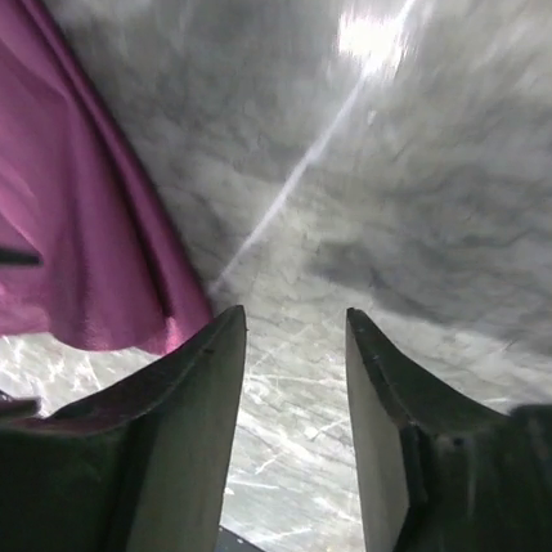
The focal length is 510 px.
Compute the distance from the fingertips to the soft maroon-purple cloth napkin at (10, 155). 13.5 centimetres
